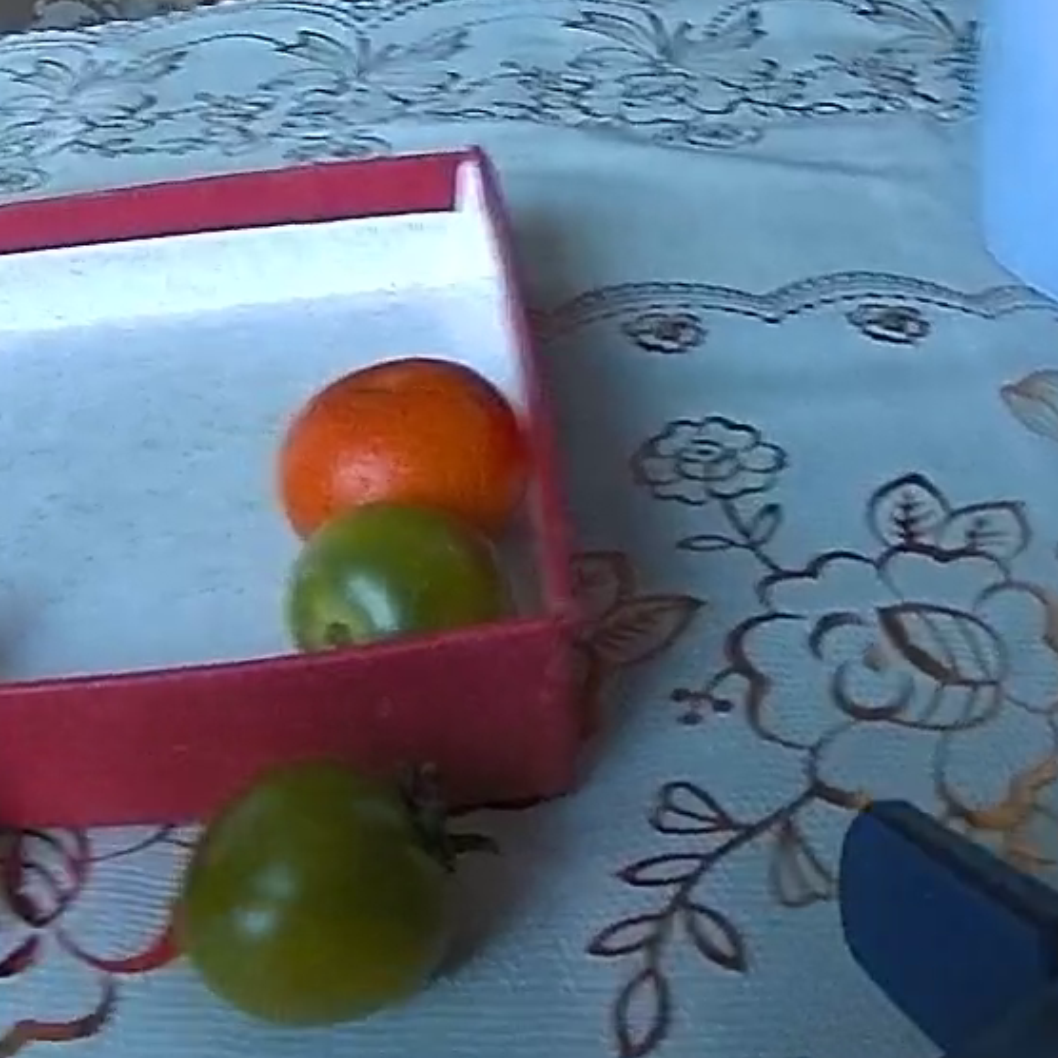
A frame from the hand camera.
> Which half of the photo, right or left, would you crop off to keep the green tomato at (316,895)?
Options: right | left
right
> To drag the red-walled tray at (10,423) toward the centre of the photo, which way should it be pulled, left or right?
Options: left | right
right
